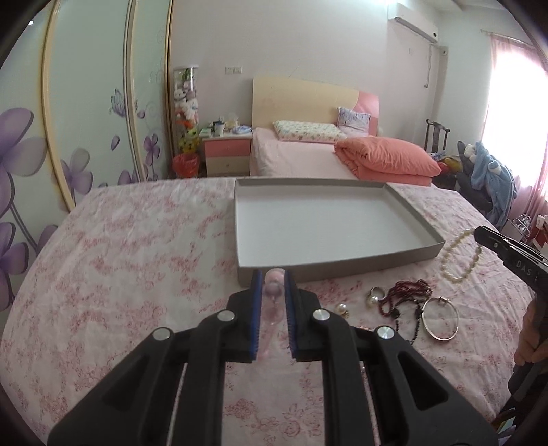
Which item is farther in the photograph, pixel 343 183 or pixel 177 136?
pixel 177 136

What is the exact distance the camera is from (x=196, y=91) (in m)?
1.641

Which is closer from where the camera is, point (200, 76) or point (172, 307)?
point (172, 307)

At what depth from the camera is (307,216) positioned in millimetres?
344

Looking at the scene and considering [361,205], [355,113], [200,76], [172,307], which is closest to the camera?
[172,307]

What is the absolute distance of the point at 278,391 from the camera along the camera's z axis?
0.455 ft

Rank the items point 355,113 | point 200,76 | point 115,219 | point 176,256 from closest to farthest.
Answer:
point 176,256 → point 115,219 → point 200,76 → point 355,113

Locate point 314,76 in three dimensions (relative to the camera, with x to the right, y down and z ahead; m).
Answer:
(0.450, -1.579, 1.829)

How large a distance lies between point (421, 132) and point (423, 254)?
10.510 ft

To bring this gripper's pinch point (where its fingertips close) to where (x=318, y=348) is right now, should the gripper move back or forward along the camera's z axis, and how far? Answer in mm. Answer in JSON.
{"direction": "back", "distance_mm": 69}

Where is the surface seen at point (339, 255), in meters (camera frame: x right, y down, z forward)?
(0.092, 0.044, 0.278)

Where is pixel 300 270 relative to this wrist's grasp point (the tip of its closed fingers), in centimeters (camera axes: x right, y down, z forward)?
(3.0, 1.5, 9.1)

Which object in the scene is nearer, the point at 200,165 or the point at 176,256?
the point at 176,256

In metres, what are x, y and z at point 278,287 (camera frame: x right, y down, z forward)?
(0.003, 0.037, 0.119)

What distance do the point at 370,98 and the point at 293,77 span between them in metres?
0.945

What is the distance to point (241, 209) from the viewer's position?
13.51 inches

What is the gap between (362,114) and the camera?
1989 mm

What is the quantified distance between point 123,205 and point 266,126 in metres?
1.959

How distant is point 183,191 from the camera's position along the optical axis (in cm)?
39.8

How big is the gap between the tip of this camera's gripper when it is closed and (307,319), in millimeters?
59

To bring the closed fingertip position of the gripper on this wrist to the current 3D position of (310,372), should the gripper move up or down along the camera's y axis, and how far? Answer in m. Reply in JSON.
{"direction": "down", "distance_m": 0.100}

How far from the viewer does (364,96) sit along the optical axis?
1945 millimetres

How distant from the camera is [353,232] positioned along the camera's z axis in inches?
12.64

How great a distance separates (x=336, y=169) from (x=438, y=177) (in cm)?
152.4

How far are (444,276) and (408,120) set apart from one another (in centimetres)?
296.1

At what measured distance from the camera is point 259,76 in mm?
1755

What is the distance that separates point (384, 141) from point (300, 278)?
140.4 centimetres
